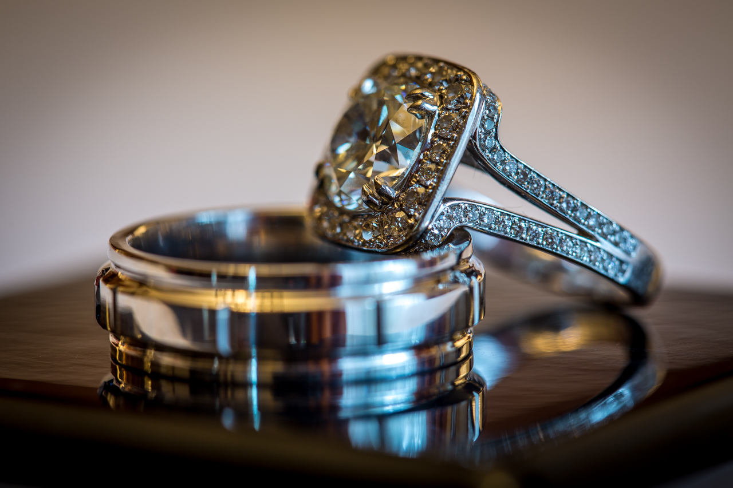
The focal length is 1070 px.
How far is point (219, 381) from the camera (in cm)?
5.7
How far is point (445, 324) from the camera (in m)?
0.06
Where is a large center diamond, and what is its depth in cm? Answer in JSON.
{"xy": [372, 143], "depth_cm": 6.5}
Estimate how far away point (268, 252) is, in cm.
7.8
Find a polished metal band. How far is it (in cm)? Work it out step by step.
Location: (287, 314)
Opposite edges: (99, 300), (468, 329)
Size in pixels = sqrt((468 - 99)**2 + (329 - 300)**2) = 370 px
True size ~ 1.9 cm
Depth = focal length * true size / size in pixels = 1070 * 1.9 / 370 = 5.5 cm
